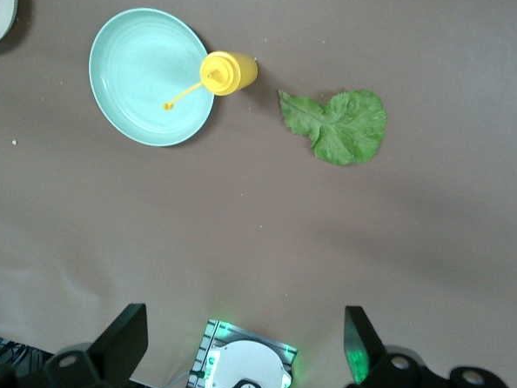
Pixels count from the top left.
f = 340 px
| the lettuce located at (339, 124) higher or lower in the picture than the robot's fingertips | Higher. |
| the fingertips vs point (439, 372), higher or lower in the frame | Higher. |
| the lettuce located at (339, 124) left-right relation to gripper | Right. |
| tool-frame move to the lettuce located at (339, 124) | Right 117 mm, up 119 mm, forward 361 mm. |
